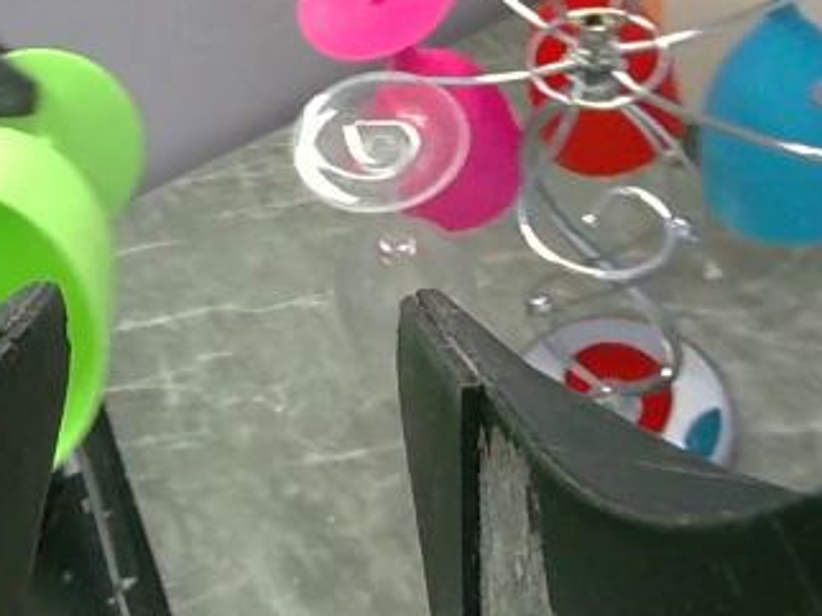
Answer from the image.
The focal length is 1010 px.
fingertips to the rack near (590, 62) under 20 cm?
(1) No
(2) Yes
1
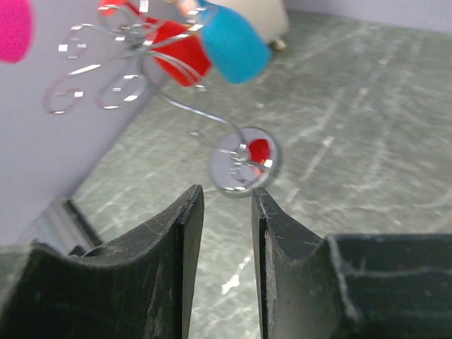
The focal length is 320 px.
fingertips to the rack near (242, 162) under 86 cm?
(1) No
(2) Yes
2
